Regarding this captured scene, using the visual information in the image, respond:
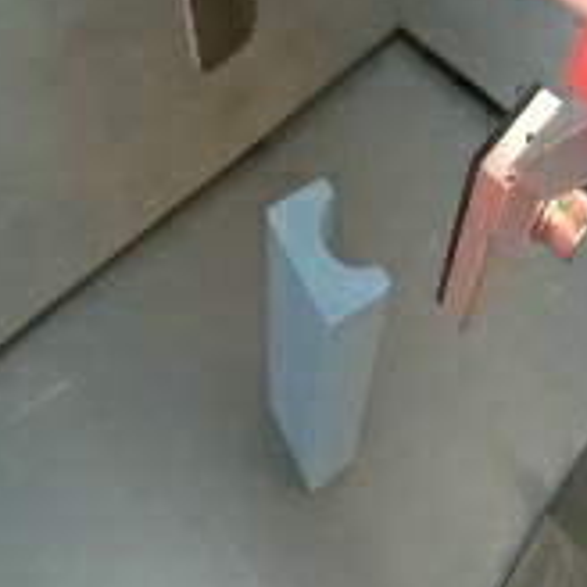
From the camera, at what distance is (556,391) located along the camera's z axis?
266mm

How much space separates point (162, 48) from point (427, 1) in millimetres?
181

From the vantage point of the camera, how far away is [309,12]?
1.093 ft

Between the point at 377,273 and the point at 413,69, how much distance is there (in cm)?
23.0

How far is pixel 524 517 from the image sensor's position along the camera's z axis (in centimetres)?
24.0

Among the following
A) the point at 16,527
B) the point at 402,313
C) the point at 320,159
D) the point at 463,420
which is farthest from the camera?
the point at 320,159

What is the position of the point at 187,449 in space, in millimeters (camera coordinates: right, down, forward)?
(-46, 51, 249)

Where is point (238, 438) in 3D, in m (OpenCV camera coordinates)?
(-0.025, 0.048, 0.252)

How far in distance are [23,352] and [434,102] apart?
0.856ft

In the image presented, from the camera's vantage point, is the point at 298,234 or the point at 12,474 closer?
the point at 298,234

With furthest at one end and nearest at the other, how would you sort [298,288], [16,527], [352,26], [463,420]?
[352,26], [463,420], [16,527], [298,288]

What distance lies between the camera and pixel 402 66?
0.367 metres

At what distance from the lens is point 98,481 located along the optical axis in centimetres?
24.2

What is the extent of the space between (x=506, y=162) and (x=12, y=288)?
231 millimetres

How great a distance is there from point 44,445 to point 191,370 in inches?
2.65

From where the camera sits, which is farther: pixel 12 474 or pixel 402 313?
pixel 402 313

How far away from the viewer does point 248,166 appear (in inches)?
12.72

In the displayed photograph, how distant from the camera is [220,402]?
25.9cm

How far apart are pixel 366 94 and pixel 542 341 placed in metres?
0.157

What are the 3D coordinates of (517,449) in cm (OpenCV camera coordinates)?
(10.1, 5.3, 25.3)

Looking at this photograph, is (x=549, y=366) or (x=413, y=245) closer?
(x=549, y=366)

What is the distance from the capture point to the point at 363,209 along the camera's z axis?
1.024 ft

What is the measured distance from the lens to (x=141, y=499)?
23.9cm
